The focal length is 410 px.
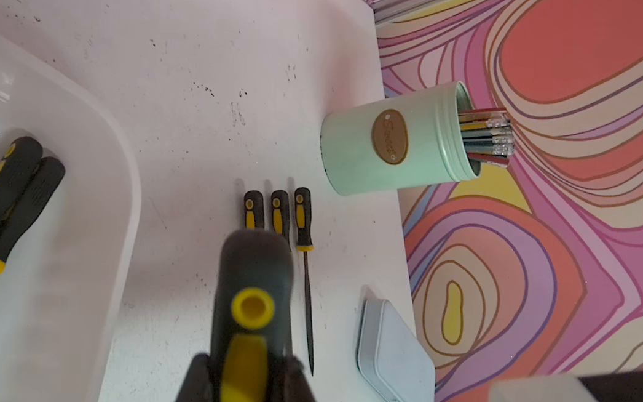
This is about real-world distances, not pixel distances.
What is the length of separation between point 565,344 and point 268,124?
1.781ft

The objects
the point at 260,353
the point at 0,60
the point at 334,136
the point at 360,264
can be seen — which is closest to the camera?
the point at 260,353

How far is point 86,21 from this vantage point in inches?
9.64

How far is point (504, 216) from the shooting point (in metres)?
0.725

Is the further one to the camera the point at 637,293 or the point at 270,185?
the point at 637,293

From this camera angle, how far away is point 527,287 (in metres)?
0.714

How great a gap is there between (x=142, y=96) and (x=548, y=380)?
26.9 centimetres

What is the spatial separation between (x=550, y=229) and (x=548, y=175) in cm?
7.6

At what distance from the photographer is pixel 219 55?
36.5 cm

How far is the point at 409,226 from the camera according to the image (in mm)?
793

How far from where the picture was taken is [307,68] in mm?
516

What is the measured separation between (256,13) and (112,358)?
1.119 feet

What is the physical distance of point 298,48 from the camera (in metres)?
0.498

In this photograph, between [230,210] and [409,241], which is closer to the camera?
[230,210]

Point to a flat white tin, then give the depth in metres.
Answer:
(393, 362), 0.560 metres

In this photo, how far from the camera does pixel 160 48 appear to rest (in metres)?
0.302

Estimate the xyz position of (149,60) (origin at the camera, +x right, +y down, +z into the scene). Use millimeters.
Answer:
(-133, -102, 290)

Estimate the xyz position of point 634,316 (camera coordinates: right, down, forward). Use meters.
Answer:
(0.400, 0.135, 0.661)
